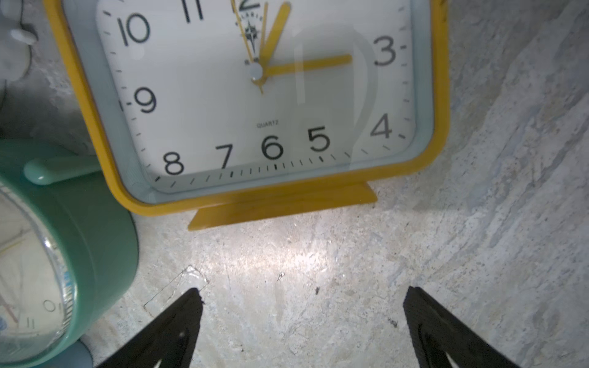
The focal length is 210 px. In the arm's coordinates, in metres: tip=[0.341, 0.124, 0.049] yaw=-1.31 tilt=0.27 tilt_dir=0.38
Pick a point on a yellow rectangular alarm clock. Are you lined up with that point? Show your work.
Yellow rectangular alarm clock: pixel (250, 106)
Spot straight below the gripper: (303, 244)
Error right in the image ≈ -0.026 m
Error up in the image ≈ 0.082 m
Image right, in the arm's axes = (cos(yaw), sin(yaw)) = (cos(-1.31), sin(-1.31)) = (0.258, -0.966)
Image up, in the arm's axes = (-sin(yaw), cos(yaw)) = (0.966, 0.258)
Move = error right × image right + error up × image up = -0.026 × (0.258, -0.966) + 0.082 × (0.966, 0.258) = (0.073, 0.046) m
Goal = tip + move = (0.341, 0.124) + (0.073, 0.046) = (0.414, 0.170) m
Distance to move = √(0.073² + 0.046²) = 0.086 m
Lined up (within 0.02 m)? 0.086 ≥ 0.02, so no
